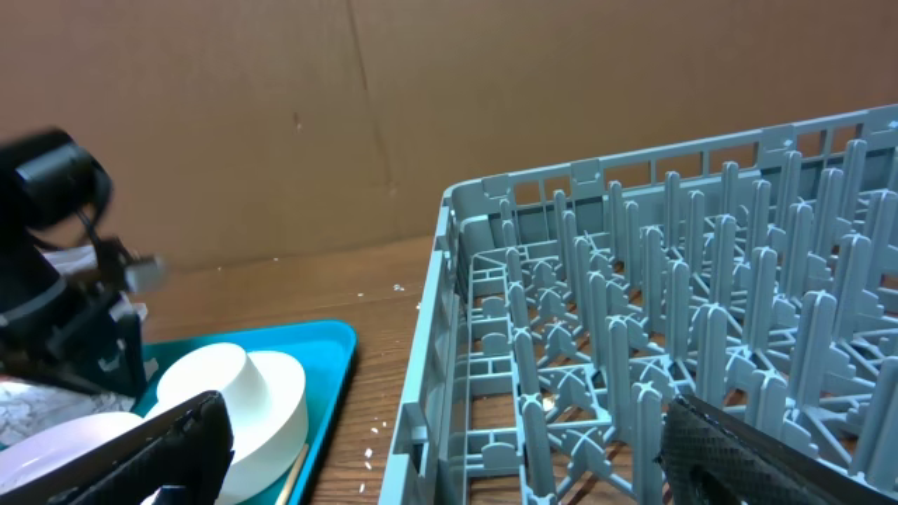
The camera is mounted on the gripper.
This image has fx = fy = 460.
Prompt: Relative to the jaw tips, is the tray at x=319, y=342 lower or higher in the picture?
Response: higher

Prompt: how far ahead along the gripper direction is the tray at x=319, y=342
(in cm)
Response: about 30.4 centimetres

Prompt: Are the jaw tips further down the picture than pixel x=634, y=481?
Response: no

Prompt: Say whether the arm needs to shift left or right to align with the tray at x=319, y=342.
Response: left

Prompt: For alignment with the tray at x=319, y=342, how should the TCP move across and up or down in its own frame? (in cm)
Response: left by 12.8 centimetres, then down by 20.3 centimetres

